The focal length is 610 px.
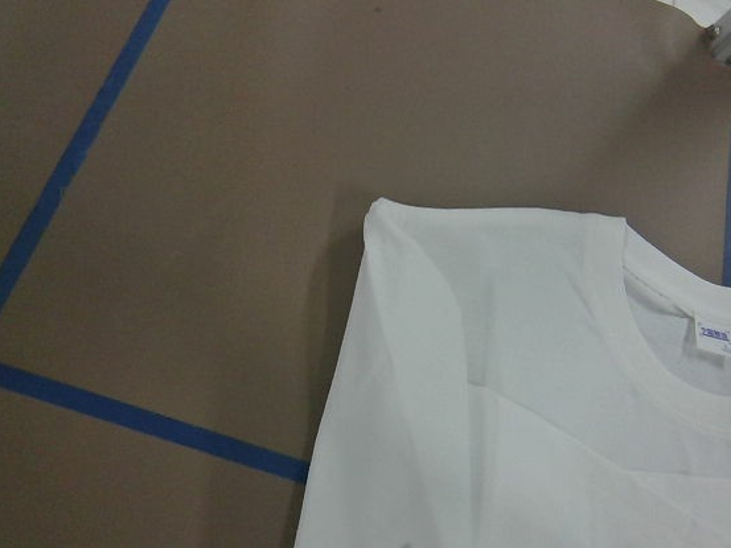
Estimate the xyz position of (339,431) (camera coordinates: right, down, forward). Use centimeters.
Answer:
(-1.3, 7.5, 29.1)

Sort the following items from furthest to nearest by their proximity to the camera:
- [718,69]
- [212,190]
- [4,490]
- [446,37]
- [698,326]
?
[718,69] → [446,37] → [698,326] → [212,190] → [4,490]

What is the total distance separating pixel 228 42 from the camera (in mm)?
366

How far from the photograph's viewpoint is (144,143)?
1.089 feet

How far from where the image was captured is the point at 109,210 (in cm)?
31.5

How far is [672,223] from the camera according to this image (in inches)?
16.03

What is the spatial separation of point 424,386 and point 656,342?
166 mm

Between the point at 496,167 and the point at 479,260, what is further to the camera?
the point at 496,167

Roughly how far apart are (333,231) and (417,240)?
0.048 meters

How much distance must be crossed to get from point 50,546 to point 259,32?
294 mm

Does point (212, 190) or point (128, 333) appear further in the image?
point (212, 190)

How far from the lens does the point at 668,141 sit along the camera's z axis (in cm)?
43.2

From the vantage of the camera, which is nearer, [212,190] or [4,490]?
[4,490]

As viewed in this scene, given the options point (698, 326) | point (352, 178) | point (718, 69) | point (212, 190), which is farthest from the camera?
point (718, 69)

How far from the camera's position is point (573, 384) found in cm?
34.7

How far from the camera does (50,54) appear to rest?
1.100 feet

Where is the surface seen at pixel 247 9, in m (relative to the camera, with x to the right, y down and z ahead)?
(-0.071, -0.160, 0.378)

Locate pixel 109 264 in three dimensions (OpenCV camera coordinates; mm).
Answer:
(-126, -4, 305)

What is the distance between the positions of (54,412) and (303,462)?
11.5 cm

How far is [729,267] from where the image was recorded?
40.7cm

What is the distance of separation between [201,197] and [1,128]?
0.103 m

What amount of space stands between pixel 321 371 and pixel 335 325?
0.026 meters

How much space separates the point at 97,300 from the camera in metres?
0.298
